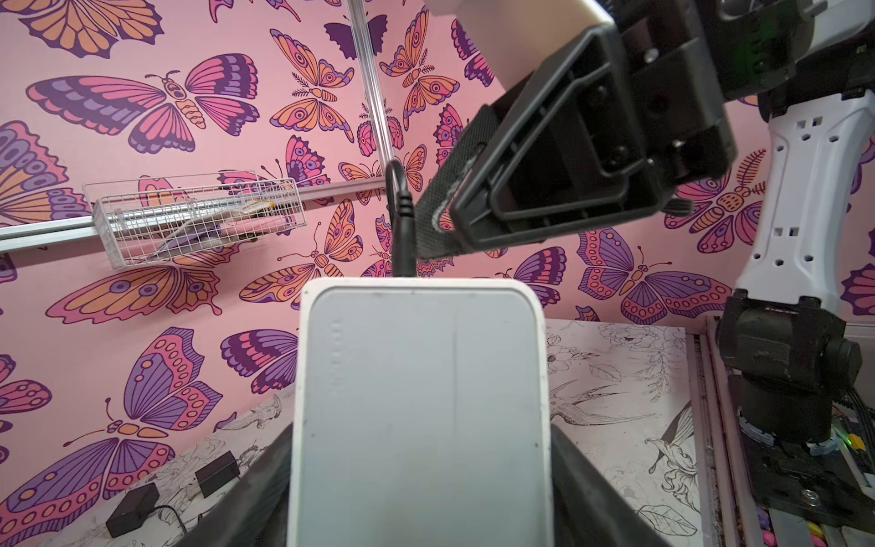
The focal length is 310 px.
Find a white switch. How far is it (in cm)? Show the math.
Location: (422, 379)
Endpoints: (294, 412), (549, 412)
Apparent size = 549 - 294 = 255 px
True size ≈ 7.1 cm
Distance from the camera = focal length × true size / apparent size = 310 × 7.1 / 255 = 8.6 cm
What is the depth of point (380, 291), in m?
0.088
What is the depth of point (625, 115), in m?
0.109
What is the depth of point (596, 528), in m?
0.062
